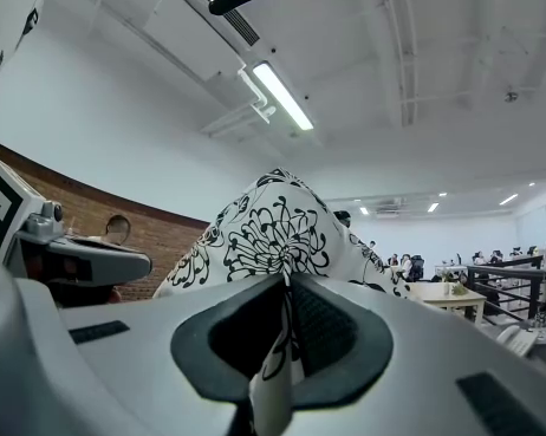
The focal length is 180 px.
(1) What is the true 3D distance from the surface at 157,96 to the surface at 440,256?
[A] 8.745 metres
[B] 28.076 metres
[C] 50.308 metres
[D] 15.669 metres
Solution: [A] 8.745 metres
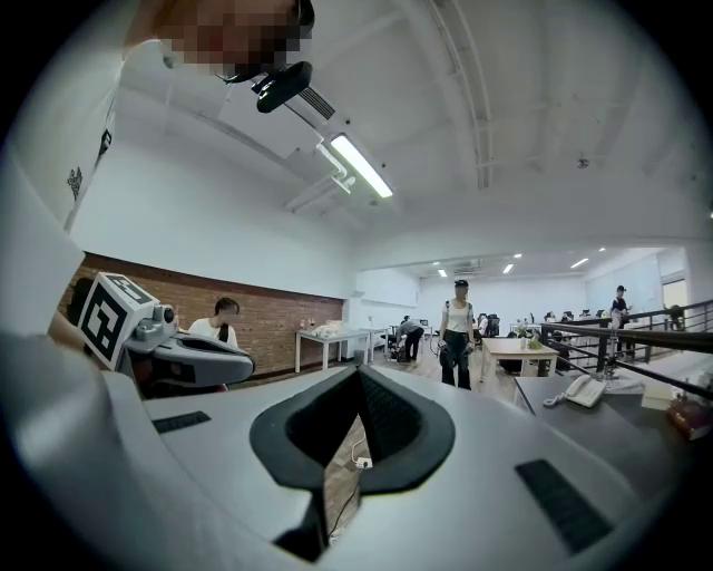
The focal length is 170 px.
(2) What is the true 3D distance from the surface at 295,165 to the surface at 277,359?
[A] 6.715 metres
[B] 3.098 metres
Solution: [B] 3.098 metres
